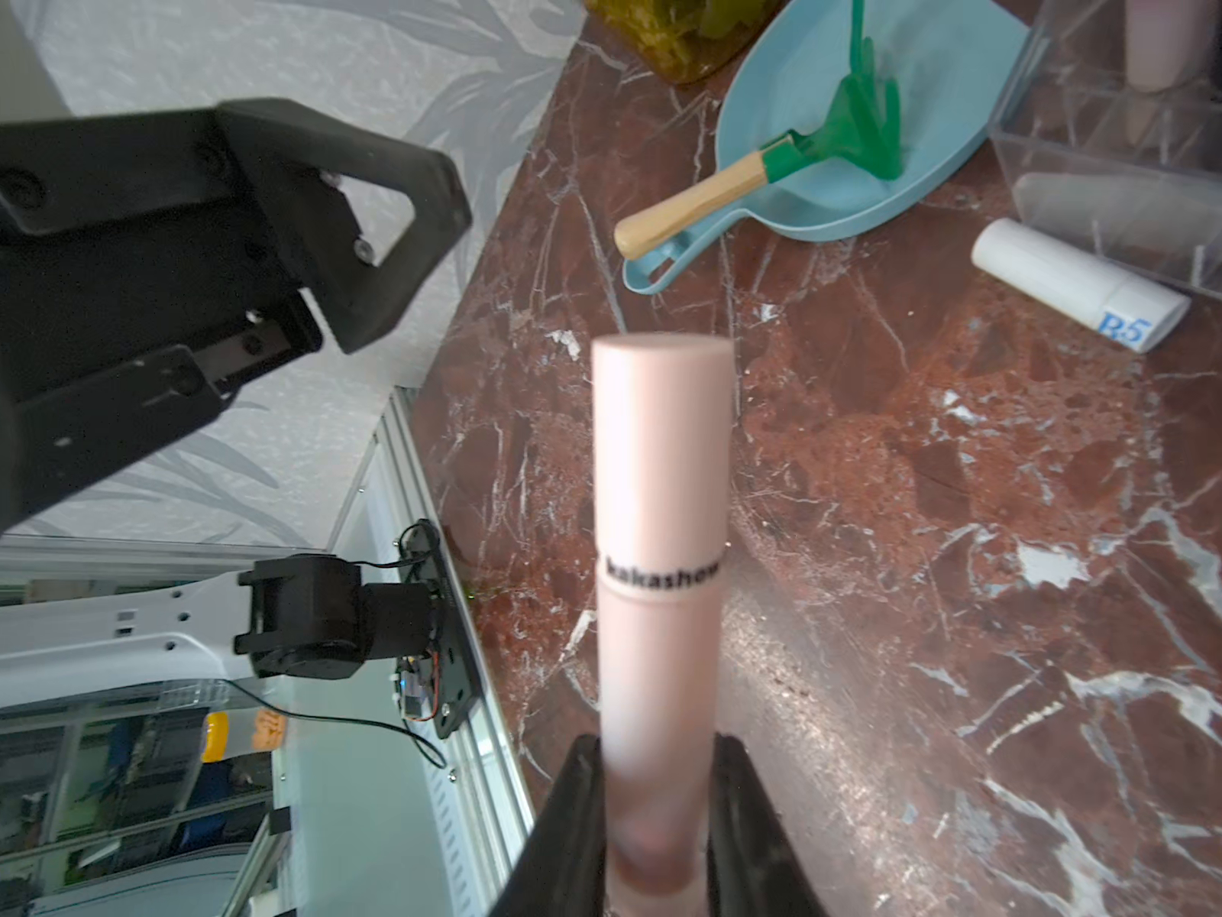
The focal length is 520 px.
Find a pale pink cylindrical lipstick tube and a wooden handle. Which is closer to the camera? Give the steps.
Pale pink cylindrical lipstick tube: pixel (662, 377), depth ≈ 6.0 cm
Wooden handle: pixel (641, 231), depth ≈ 29.2 cm
Comparison: 6.0 < 29.2
Answer: pale pink cylindrical lipstick tube
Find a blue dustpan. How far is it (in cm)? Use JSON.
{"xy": [947, 46], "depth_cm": 24.2}
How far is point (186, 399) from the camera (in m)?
0.138
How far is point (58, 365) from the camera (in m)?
0.121
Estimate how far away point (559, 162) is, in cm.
47.6
